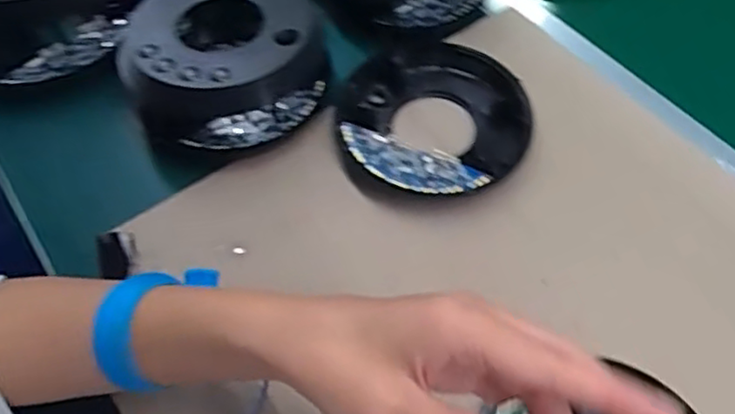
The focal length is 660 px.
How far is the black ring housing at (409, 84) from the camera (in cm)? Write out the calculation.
Opposite edges: (334, 118), (532, 118)
Actual size ≈ 13.3 cm
Size in pixels = 532 - 334 = 198 px
Depth = focal length × actual size / size in pixels = 660 × 13.3 / 198 = 44.3 cm
